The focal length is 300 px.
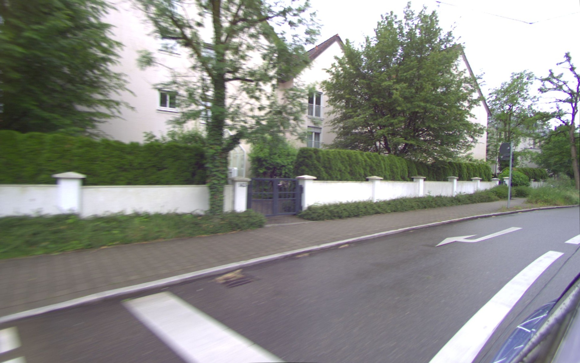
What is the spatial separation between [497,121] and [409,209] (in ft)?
115

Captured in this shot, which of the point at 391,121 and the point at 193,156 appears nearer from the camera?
the point at 193,156

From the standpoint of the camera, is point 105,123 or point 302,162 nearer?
point 302,162

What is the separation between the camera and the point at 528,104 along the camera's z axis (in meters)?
35.9

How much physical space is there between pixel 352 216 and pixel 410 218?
198 centimetres

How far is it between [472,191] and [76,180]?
2102cm

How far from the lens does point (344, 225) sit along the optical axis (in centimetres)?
858

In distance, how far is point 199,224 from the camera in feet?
23.9

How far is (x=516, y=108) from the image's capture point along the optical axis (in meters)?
35.4

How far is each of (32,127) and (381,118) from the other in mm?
13811

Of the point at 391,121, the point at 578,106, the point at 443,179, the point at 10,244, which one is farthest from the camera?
the point at 578,106

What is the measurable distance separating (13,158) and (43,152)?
50 cm

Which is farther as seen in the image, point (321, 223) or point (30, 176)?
point (321, 223)

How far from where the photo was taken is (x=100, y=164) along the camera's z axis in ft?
22.7

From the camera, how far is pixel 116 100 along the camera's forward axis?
1064 centimetres

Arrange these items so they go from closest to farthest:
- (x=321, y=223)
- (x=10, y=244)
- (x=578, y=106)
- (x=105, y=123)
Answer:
(x=10, y=244) < (x=321, y=223) < (x=105, y=123) < (x=578, y=106)

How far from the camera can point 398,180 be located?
1387 cm

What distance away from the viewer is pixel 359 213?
10622mm

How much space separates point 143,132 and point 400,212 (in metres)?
11.6

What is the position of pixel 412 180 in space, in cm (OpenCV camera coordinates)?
(652, 10, 1544)

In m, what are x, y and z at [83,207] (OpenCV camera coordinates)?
(-4.42, 0.62, 6.54)

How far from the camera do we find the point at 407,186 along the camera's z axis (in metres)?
14.4

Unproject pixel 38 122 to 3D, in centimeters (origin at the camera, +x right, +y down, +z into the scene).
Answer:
(-580, -126, 702)
